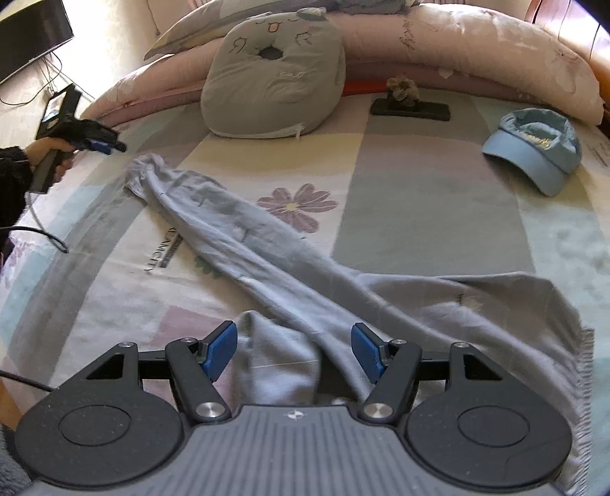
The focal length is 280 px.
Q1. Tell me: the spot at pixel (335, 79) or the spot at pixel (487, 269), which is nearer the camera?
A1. The spot at pixel (487, 269).

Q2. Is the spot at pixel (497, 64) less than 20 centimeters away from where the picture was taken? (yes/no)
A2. No.

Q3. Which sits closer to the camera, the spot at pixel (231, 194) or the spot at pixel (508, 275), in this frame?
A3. The spot at pixel (508, 275).

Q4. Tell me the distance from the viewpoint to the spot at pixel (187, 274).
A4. 34.1 centimeters.

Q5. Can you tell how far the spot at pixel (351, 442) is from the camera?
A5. 4.7 centimeters.

